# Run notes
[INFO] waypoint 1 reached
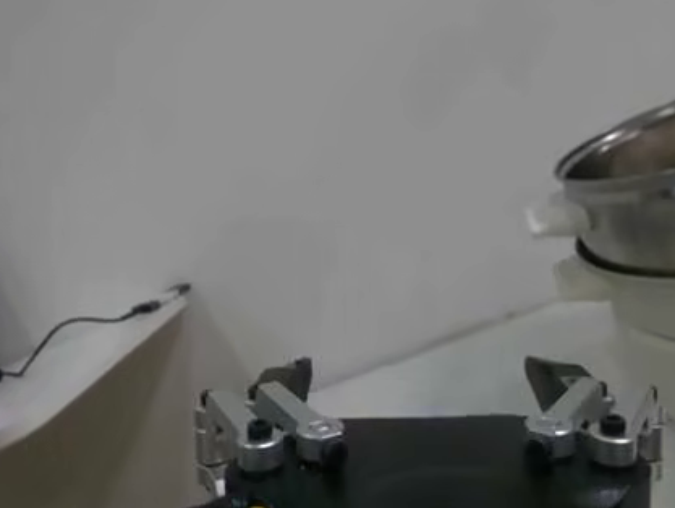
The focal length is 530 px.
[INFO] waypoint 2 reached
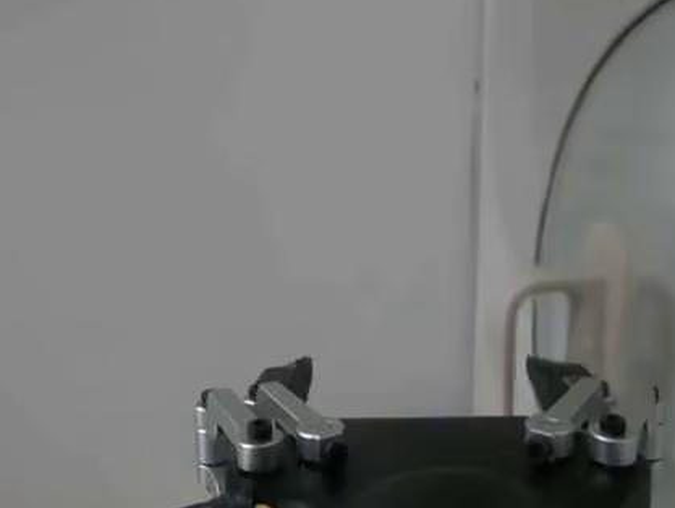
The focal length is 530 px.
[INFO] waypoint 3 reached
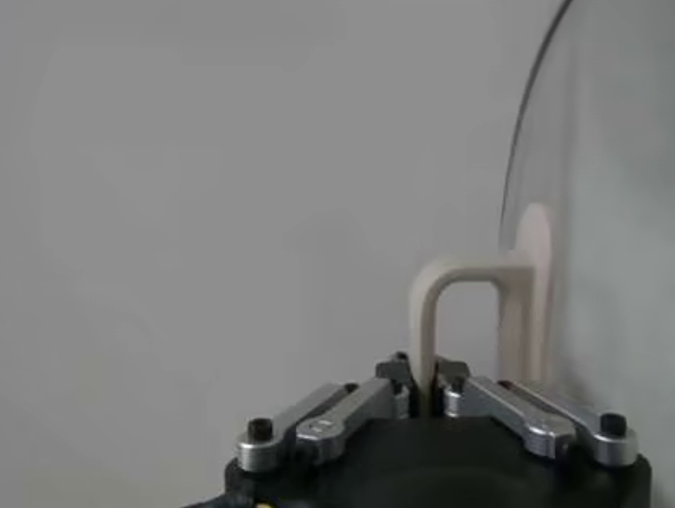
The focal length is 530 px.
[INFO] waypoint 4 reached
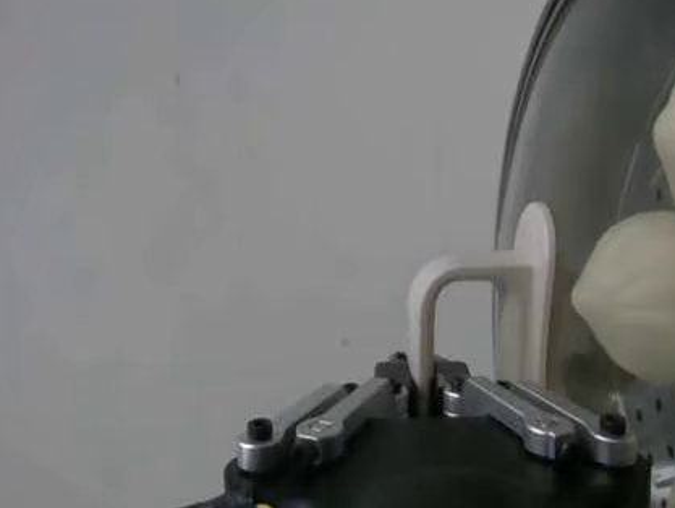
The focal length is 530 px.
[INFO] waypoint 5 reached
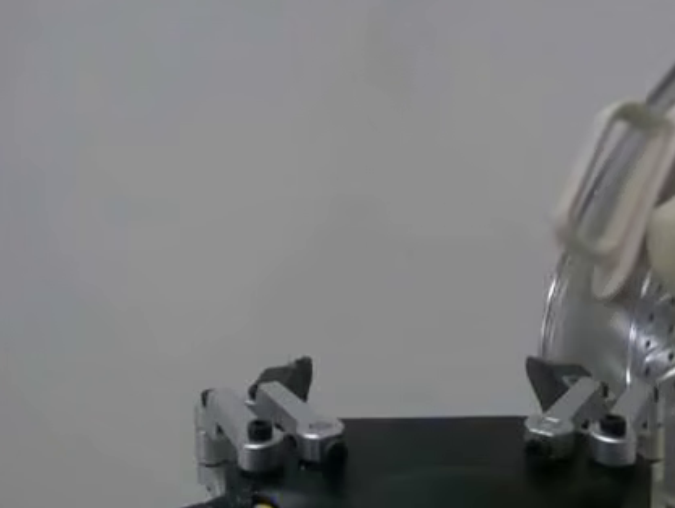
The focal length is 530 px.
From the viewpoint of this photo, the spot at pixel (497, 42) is 22 in away.
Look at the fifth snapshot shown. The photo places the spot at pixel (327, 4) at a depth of 22 in.
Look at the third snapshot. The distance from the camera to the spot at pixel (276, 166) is 21 in.
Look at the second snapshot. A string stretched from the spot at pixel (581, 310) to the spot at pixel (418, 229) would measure 11 in.
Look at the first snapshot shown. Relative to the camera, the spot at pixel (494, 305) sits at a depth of 29 in.
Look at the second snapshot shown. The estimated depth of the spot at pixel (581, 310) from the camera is 11 in.
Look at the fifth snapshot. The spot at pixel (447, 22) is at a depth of 22 in.
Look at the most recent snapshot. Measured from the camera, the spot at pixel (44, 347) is 23 in away.
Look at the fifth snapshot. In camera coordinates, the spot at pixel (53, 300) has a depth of 23 in.
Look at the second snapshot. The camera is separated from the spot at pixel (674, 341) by 7 in.
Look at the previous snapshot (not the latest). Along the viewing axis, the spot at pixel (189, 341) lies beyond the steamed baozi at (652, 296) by 10 in.
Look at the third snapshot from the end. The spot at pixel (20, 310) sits 24 in from the camera.
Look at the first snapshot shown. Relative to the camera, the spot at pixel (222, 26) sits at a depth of 27 in.
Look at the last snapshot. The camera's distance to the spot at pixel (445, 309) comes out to 22 in.
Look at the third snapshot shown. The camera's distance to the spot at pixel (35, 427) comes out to 25 in.
